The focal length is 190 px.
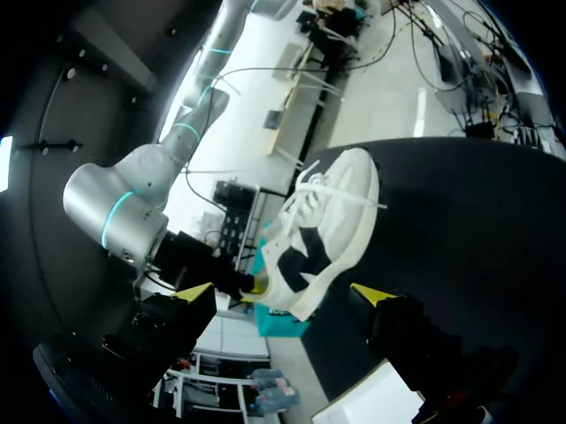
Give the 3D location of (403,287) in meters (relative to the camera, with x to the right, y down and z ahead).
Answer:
(0.233, 0.137, 0.292)

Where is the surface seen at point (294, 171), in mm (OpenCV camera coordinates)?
(195, -820, 3290)

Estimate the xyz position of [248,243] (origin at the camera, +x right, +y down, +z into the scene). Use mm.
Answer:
(-660, 490, 3452)

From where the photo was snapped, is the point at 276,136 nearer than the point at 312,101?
Yes

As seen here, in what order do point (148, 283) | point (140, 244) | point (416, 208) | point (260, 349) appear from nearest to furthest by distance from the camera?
1. point (140, 244)
2. point (416, 208)
3. point (260, 349)
4. point (148, 283)

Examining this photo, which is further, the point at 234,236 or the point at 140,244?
the point at 234,236

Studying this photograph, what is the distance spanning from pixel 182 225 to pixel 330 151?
314.6 centimetres

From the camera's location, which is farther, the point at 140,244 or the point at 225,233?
the point at 225,233

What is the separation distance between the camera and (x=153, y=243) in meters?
0.201

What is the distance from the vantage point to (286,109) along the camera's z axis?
7.944ft

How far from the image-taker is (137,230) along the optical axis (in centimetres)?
18.5

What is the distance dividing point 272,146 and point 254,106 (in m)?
0.998

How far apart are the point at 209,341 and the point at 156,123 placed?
362.7 centimetres

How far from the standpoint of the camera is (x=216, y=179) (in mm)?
2994

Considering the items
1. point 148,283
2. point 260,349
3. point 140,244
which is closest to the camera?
point 140,244

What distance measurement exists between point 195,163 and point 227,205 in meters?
0.984

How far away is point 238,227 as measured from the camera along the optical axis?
289.7 cm

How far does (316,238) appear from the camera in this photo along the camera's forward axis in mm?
219

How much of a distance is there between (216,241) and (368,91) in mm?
3207

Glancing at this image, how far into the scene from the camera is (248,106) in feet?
9.089

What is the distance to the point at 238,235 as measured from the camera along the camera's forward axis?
293.1 cm

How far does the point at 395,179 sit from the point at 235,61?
3.645 metres

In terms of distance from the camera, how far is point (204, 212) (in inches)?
110.49
